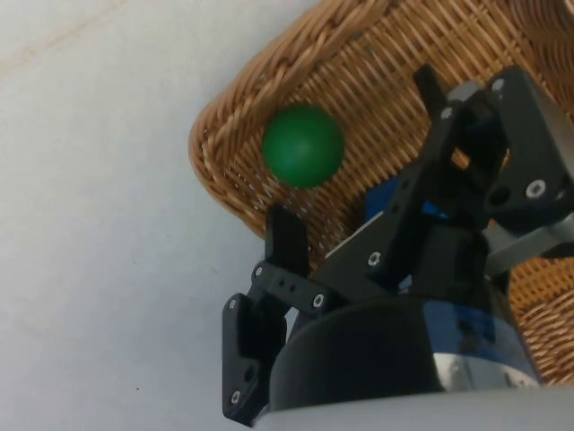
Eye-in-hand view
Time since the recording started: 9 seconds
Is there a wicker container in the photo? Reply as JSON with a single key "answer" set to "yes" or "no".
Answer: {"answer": "yes"}
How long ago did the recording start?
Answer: 9 seconds ago
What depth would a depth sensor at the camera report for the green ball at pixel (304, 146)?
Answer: 27.8 cm.
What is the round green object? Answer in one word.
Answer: Ball
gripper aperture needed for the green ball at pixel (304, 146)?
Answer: 4.3 cm.
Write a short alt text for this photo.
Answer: A black robotic gripper reaches over a woven basket on a pale surface.
